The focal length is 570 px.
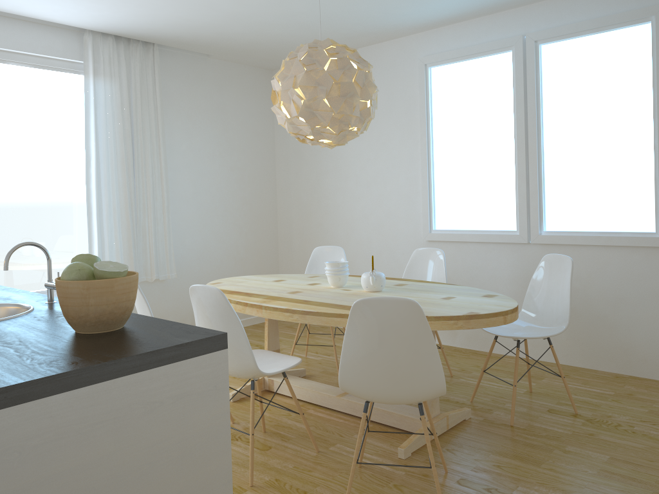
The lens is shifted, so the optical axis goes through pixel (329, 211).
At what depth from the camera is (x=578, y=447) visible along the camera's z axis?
112 inches

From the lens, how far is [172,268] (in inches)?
202

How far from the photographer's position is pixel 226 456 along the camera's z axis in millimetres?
1411

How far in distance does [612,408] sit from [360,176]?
291 centimetres

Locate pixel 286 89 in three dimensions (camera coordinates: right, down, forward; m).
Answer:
(-0.24, -0.67, 3.17)

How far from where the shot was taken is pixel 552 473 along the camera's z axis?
258cm

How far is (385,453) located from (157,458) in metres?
1.82

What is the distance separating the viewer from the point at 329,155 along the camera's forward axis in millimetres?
5688

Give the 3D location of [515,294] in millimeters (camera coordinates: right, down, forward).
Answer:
(1456, 656, 4452)

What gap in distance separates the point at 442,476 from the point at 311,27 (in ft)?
11.5

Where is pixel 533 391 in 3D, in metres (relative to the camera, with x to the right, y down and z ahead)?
(1.31, 1.16, 3.67)

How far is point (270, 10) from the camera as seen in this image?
4.25 meters

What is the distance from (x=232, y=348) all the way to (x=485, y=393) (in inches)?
73.8

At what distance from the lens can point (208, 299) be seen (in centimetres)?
260

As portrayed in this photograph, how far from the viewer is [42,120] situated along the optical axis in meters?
4.48

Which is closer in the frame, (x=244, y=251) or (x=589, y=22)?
(x=589, y=22)

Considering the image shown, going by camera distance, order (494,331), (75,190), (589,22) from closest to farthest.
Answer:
(494,331), (589,22), (75,190)

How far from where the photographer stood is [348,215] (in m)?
5.55

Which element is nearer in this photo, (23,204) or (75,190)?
(23,204)

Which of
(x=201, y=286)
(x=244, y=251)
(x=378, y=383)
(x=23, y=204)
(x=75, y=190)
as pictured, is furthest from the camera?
(x=244, y=251)

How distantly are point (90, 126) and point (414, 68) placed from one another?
9.10 feet

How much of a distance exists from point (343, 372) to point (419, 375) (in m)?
0.30
